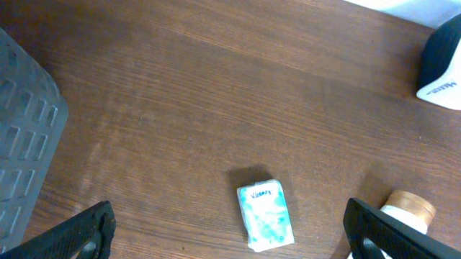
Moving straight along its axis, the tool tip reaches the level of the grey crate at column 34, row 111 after 5 in.
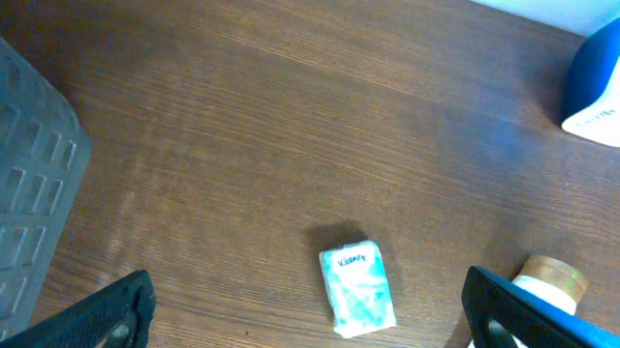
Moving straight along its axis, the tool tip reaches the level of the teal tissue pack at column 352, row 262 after 6 in.
